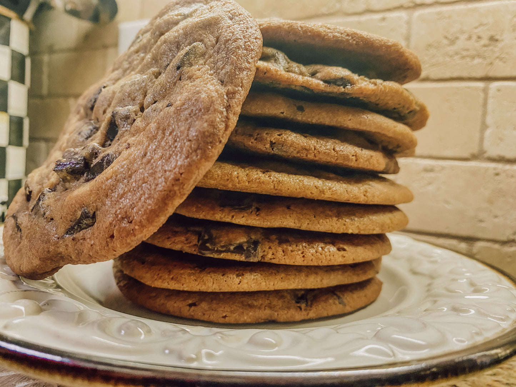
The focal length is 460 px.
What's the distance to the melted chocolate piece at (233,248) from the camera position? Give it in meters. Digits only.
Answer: 0.140
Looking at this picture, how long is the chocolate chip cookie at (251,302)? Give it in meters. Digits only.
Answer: 0.080
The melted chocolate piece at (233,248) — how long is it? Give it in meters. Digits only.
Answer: 0.019
